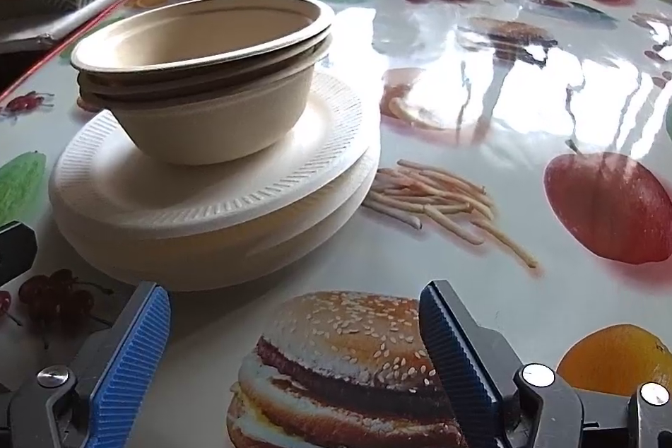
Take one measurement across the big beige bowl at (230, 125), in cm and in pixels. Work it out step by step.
Real size ≈ 8.2 cm
Edges: (132, 141), (307, 98)
Size in the image = sqrt((307 - 132)^2 + (141 - 98)^2) = 180 px
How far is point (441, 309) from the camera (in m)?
0.097
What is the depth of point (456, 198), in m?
0.197
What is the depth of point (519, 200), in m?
0.191
